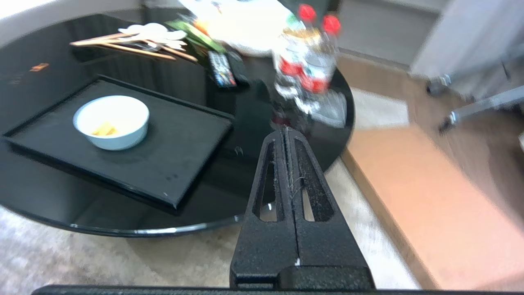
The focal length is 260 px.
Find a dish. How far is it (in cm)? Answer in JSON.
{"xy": [111, 121], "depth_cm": 51.3}
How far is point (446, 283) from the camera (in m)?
0.845
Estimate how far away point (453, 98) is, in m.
1.723
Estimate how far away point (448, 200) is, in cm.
102.1
